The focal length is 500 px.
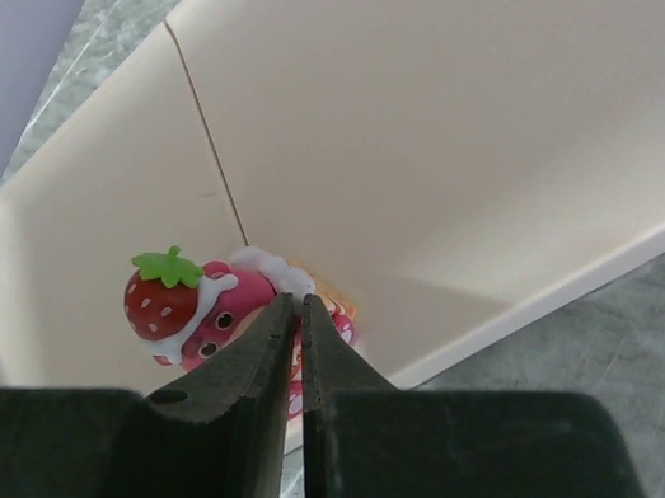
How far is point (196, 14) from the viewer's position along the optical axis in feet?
0.89

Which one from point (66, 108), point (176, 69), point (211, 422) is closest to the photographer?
point (211, 422)

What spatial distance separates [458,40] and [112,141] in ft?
0.66

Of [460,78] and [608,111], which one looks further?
[460,78]

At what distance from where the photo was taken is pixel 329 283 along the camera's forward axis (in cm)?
18.5

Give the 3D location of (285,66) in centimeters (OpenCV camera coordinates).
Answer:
(-2.2, -8.3, 22.6)

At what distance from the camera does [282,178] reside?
0.689 feet

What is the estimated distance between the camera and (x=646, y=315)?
0.15 meters

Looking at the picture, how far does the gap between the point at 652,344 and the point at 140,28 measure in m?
0.36

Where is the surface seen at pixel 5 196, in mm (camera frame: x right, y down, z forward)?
(-223, -36, 329)

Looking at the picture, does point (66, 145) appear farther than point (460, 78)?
Yes

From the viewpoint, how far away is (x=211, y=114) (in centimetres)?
24.4

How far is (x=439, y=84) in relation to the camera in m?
0.18

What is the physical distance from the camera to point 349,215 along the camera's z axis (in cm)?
18.8

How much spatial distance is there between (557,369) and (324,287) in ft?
0.27

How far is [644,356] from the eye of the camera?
0.501 feet

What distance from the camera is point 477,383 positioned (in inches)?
6.89

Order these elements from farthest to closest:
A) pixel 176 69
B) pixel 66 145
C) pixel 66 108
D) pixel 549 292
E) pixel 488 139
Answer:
pixel 66 108 > pixel 66 145 > pixel 176 69 > pixel 488 139 > pixel 549 292

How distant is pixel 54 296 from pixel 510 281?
9.60 inches

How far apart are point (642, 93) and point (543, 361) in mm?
87

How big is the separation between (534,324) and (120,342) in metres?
0.18

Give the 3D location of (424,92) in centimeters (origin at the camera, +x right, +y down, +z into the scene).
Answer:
(3.4, -5.8, 18.5)

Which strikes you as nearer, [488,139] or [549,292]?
[549,292]
